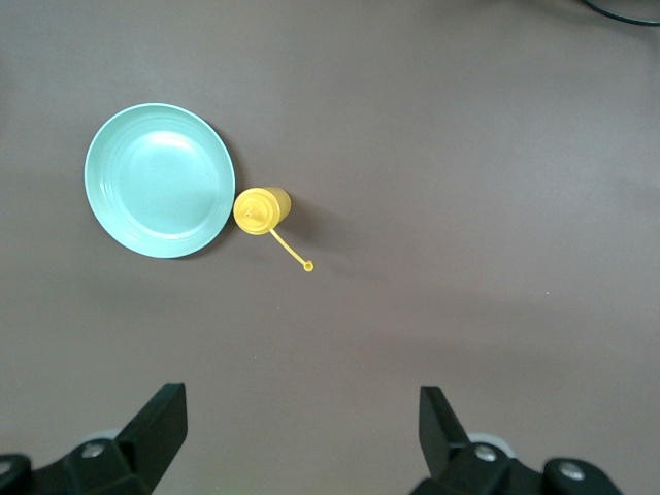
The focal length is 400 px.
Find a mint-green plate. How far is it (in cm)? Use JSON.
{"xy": [159, 169], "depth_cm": 53.6}
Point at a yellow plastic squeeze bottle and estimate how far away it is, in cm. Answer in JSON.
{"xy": [260, 206], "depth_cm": 39.4}
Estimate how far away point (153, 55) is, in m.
0.52
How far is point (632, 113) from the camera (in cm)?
51.4
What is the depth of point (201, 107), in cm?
52.5
